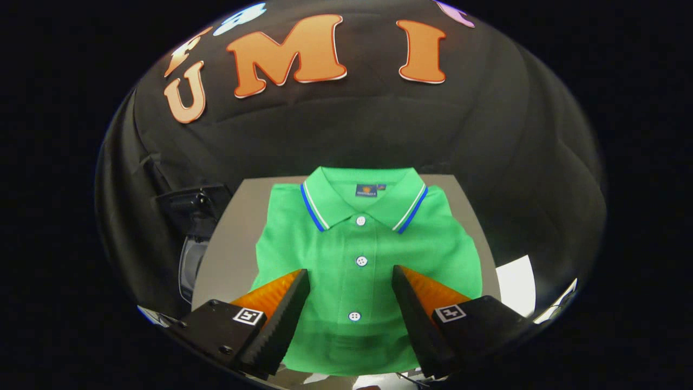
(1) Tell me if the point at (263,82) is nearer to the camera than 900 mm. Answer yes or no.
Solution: yes
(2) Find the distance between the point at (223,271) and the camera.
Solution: 158 mm.
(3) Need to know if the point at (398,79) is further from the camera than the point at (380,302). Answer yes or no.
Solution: yes
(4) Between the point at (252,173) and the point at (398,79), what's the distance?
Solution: Roughly 766 mm in a straight line.
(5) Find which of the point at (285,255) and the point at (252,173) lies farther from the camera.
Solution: The point at (252,173) is more distant.
